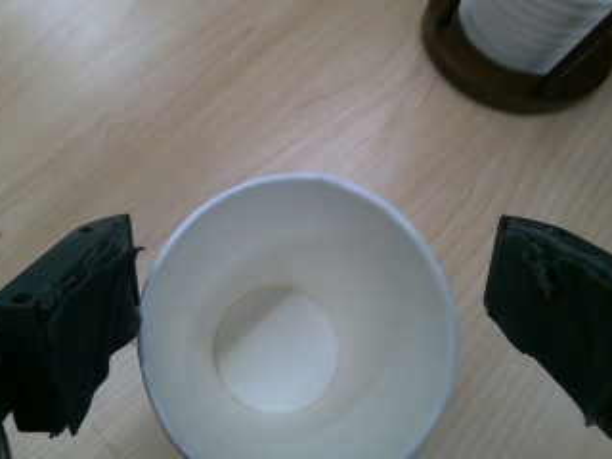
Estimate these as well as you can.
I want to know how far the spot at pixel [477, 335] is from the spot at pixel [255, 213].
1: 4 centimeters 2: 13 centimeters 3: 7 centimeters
2
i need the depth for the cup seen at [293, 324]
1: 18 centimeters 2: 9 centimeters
1
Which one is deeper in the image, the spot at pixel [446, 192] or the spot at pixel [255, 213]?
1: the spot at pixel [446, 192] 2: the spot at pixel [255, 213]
1
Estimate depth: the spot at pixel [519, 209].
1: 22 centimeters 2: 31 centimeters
1
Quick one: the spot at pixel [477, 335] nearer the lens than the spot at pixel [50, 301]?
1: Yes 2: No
2
